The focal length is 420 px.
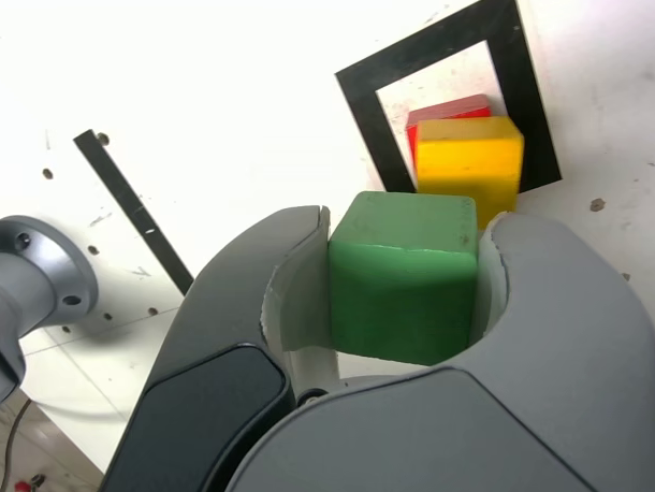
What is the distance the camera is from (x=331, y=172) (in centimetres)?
26.7

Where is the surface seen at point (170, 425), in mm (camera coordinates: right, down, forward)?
(-24, 28, 64)

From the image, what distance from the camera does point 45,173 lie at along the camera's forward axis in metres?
0.316

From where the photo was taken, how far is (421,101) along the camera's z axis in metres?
0.236

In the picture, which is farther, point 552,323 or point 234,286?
point 234,286

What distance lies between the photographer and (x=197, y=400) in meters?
0.067

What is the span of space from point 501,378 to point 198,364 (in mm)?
49

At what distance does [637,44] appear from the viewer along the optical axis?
203 mm

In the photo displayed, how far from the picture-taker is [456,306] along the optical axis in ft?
0.353

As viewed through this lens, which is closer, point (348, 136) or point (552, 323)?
point (552, 323)

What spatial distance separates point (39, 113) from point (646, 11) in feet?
1.200

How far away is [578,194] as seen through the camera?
24.2 cm

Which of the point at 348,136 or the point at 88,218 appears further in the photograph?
the point at 88,218

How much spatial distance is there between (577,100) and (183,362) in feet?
0.774

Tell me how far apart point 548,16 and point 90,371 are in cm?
47.7

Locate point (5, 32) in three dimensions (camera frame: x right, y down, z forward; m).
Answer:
(-0.207, -0.137, 0.270)

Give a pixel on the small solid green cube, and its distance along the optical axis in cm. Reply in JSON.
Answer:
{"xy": [405, 274], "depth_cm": 10.7}

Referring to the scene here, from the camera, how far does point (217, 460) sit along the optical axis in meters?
0.058
